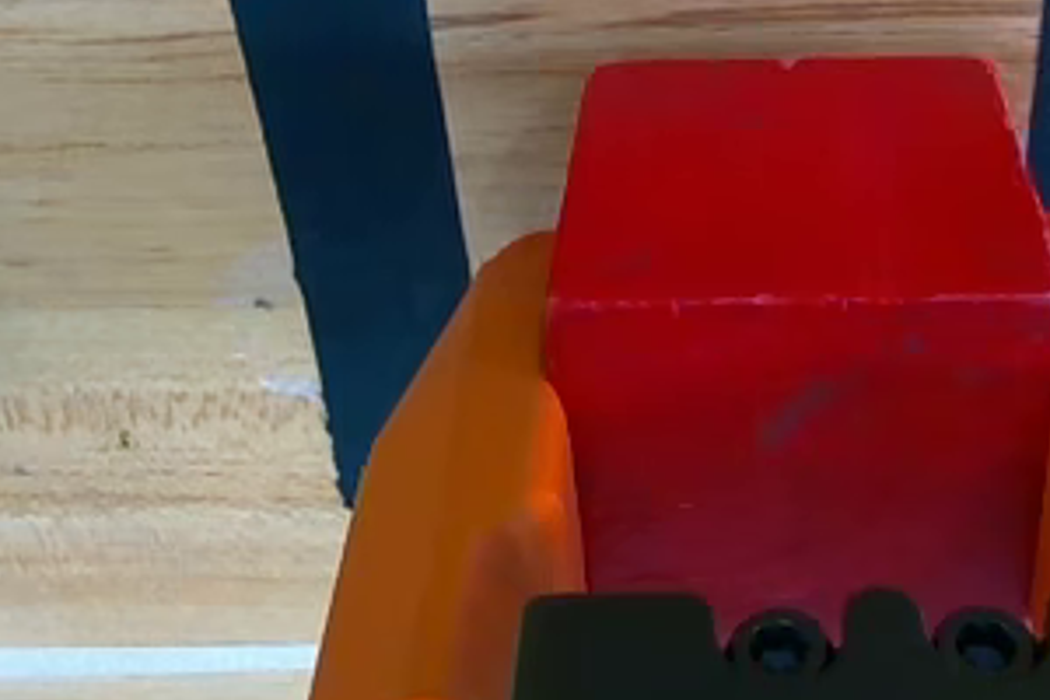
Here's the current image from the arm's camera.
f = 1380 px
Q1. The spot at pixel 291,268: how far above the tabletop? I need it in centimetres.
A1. 0.0

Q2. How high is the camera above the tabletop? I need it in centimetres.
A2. 12.7

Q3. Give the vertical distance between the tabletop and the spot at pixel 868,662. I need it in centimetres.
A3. 7.9

